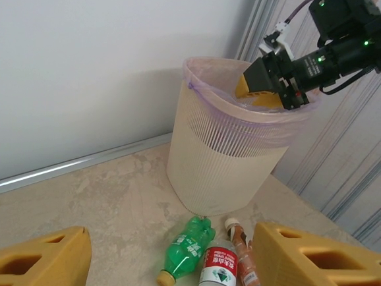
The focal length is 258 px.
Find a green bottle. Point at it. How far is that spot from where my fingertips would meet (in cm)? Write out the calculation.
Where the fingertips would meet: pixel (169, 235), depth ≈ 9.4 cm
Green bottle: pixel (190, 249), depth ≈ 46.4 cm
Forward = object depth − fingertip depth = 46.4 − 9.4 = 37.0 cm
Right of the fingertips ≈ 4.0 cm
Down from the fingertips ≈ 16.2 cm
Total distance = √(forward² + right² + down²) = √(37.0² + 4.0² + 16.2²) = 40.6 cm
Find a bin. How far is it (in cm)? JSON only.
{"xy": [229, 150], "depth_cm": 47.6}
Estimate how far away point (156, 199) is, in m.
0.619
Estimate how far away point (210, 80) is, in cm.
64.1
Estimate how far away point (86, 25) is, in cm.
55.3
